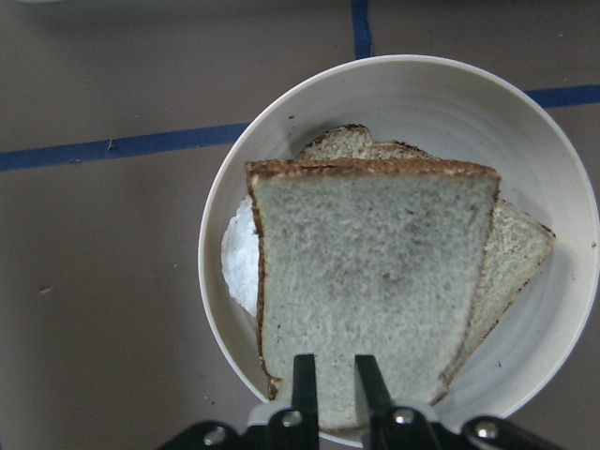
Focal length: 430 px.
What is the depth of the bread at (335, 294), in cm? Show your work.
Real size ≈ 10.7 cm
Edges: (259, 296), (475, 291)
Size in pixels = √((475 − 259)² + (296 − 291)²) = 216 px
Distance = focal length × real size ÷ size in pixels = 430 × 10.7 ÷ 216 = 21.3 cm
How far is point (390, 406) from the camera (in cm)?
11.9
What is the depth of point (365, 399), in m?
0.130
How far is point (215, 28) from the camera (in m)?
0.224
